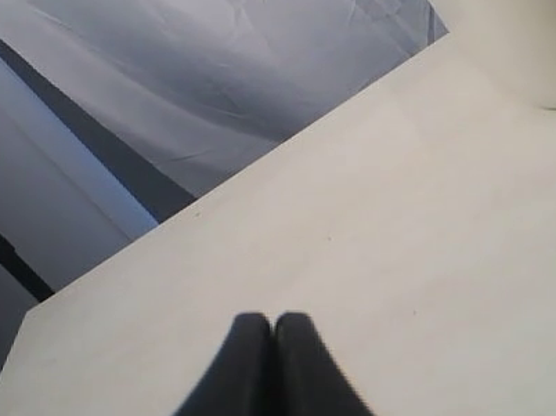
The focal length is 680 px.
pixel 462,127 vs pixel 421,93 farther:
pixel 421,93
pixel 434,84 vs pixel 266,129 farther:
pixel 266,129
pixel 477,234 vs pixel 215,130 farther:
pixel 215,130
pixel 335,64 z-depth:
0.850 meters
